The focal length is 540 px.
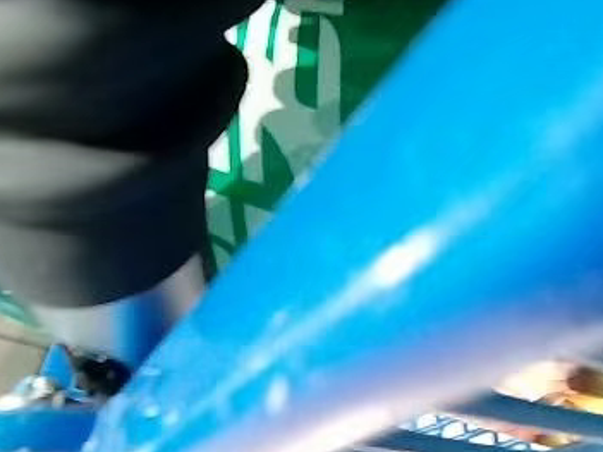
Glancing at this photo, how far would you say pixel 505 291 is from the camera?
0.136 ft

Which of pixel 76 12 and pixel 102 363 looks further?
pixel 102 363

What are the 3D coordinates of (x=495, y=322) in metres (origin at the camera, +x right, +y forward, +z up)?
(0.016, 0.044, -0.008)

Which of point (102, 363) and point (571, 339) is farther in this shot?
point (102, 363)

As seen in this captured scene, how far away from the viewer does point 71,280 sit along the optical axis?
83 mm

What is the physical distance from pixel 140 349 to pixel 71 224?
0.112 feet

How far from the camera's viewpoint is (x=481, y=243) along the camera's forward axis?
40 mm

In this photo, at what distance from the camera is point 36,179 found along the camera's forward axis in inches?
2.60

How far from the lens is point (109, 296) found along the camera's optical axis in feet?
0.285

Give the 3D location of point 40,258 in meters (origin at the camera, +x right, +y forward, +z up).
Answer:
(-0.037, 0.077, -0.005)

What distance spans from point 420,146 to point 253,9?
3.6 cm

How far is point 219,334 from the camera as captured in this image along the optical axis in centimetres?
6.2

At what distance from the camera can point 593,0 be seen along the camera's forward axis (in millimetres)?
42

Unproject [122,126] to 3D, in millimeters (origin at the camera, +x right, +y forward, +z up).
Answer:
(-21, 65, 12)

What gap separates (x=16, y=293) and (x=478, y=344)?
0.072 metres

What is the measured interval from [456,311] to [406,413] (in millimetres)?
17

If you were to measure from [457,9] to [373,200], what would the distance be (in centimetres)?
2.0

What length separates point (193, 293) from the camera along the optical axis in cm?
9.2

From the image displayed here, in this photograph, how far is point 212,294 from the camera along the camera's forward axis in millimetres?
67
